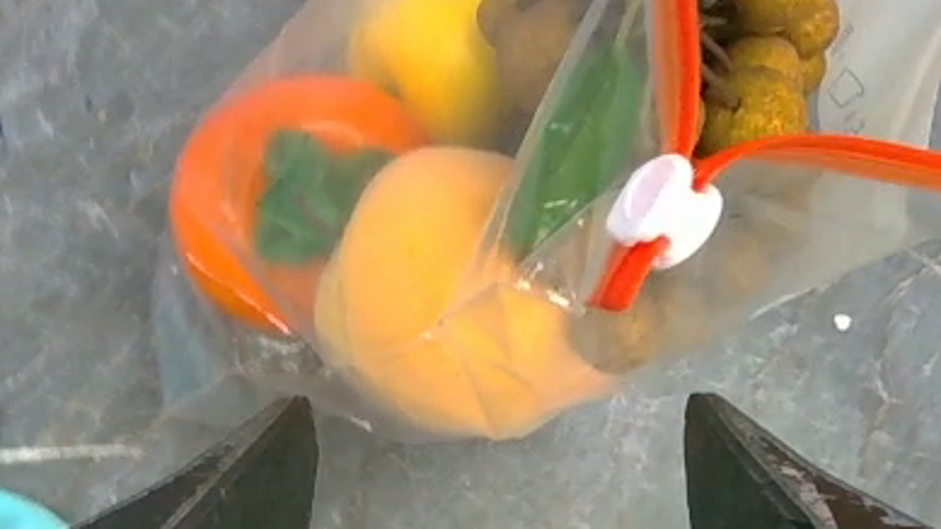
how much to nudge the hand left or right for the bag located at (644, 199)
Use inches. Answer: 1 inch right.
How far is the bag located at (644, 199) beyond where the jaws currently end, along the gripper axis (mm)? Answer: ~19 millimetres.
